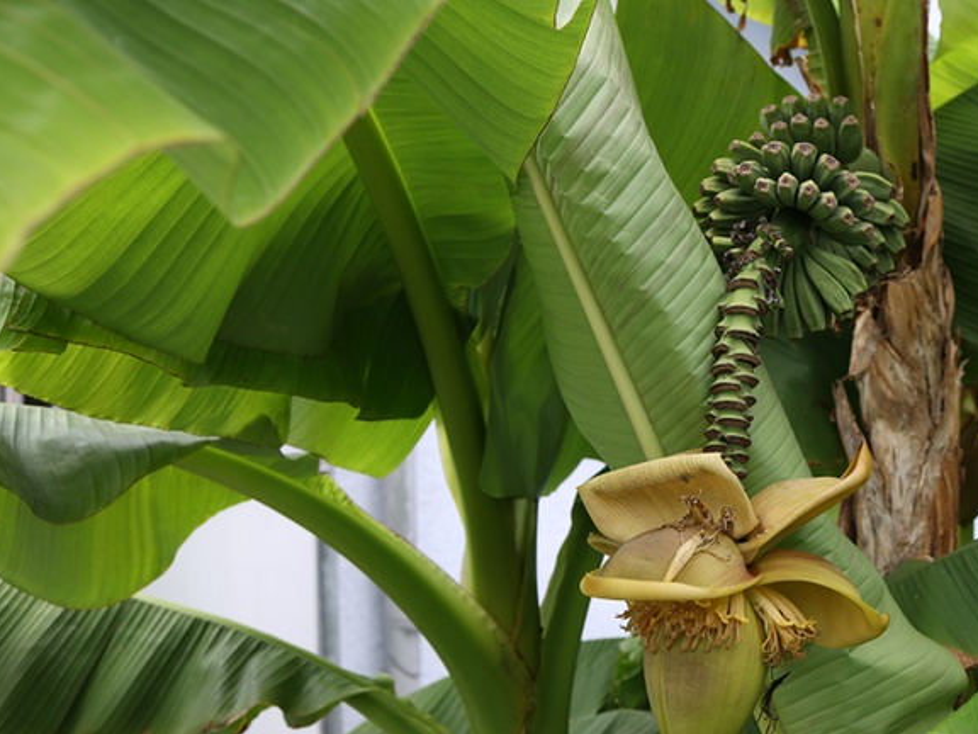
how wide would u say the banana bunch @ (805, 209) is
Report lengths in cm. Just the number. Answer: 22.7
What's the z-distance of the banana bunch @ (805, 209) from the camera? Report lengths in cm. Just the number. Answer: 202.3
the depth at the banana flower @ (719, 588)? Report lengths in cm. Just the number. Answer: 168.1
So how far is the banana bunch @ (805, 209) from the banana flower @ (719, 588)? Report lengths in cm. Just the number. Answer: 54.8
